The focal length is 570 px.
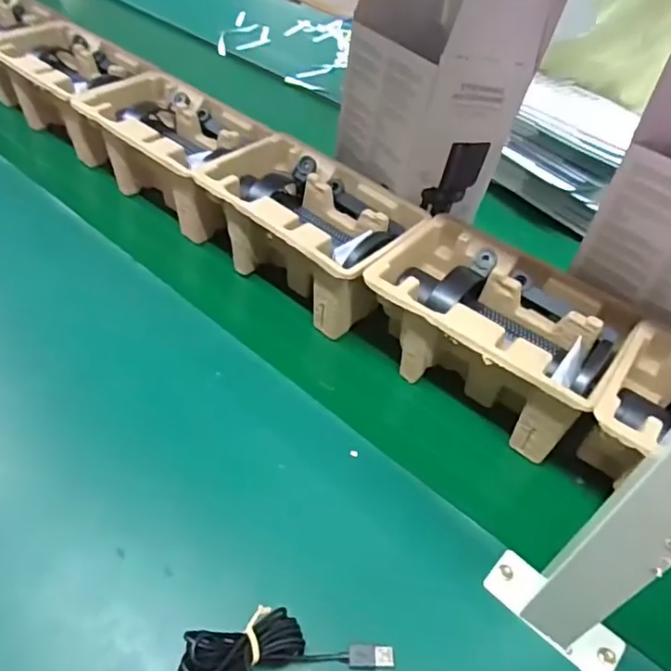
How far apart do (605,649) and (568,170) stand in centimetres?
59.3

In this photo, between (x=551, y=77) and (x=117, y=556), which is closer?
(x=117, y=556)

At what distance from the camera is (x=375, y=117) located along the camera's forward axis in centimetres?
63.5

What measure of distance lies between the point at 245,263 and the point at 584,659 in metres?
0.481

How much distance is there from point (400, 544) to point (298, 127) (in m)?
0.869

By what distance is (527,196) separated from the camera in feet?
2.714

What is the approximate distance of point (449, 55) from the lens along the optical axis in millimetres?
534

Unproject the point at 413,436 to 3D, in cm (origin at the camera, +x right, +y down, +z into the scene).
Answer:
(7.7, 10.0, 56.1)

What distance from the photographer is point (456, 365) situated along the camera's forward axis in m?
0.565

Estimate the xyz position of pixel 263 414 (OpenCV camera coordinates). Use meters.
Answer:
(-0.067, 0.074, 0.531)

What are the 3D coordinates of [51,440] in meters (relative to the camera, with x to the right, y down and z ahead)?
(-0.243, 0.090, 0.488)

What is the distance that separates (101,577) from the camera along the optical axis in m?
0.412

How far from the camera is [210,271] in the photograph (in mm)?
706

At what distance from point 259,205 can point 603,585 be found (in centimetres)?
43.6

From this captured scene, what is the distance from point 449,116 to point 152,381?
39.5 centimetres

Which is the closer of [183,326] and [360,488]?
[360,488]

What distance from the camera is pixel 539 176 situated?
2.617ft

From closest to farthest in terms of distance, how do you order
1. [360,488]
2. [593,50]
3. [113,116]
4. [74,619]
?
[74,619], [360,488], [113,116], [593,50]

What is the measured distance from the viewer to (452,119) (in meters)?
0.581

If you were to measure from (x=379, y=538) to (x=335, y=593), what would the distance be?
5.6 centimetres

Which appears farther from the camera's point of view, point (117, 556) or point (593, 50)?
point (593, 50)

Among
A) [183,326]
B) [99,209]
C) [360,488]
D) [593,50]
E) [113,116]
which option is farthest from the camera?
[593,50]

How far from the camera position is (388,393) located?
582 millimetres
